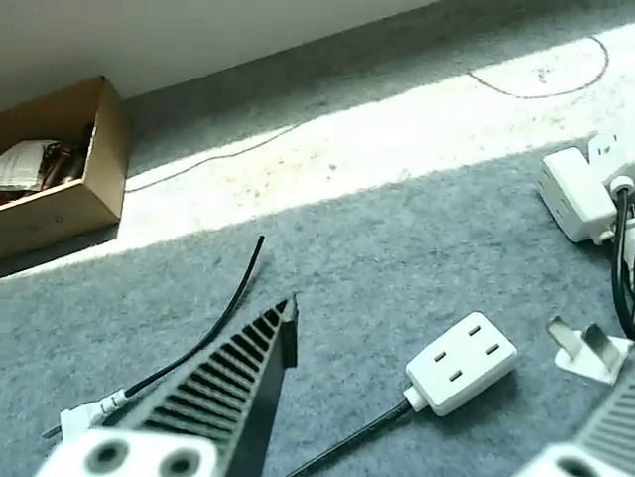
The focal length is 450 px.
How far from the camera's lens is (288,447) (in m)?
0.238

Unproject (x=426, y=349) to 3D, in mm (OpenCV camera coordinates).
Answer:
(56, 56, 230)

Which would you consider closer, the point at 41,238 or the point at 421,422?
the point at 421,422

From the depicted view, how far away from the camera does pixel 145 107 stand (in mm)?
473

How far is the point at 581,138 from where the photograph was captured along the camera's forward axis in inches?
12.02

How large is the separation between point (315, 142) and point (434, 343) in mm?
204

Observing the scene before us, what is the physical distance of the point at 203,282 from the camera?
0.316 m

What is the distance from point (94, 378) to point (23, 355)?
0.070 meters

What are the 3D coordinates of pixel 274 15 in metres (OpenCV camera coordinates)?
(-0.043, -0.220, 0.443)

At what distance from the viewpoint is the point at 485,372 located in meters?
0.216

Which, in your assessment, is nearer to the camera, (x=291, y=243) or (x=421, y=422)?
(x=421, y=422)

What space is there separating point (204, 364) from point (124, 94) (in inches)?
18.54

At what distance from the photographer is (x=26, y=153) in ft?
1.390

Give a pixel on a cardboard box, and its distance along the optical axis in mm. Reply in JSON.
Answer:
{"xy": [61, 164], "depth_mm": 431}

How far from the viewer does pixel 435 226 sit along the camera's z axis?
294 mm

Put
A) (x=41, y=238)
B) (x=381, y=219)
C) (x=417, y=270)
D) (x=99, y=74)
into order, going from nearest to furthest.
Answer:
(x=417, y=270) → (x=381, y=219) → (x=41, y=238) → (x=99, y=74)

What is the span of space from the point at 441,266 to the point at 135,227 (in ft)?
0.802

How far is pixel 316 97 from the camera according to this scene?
1.334 ft
